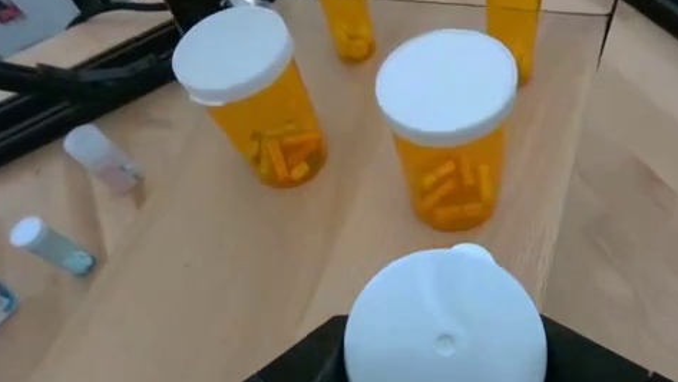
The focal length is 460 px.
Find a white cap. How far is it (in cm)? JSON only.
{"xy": [446, 86], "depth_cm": 14.3}
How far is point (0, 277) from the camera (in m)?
0.415
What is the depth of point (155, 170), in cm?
44.4
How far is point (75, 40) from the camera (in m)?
0.561
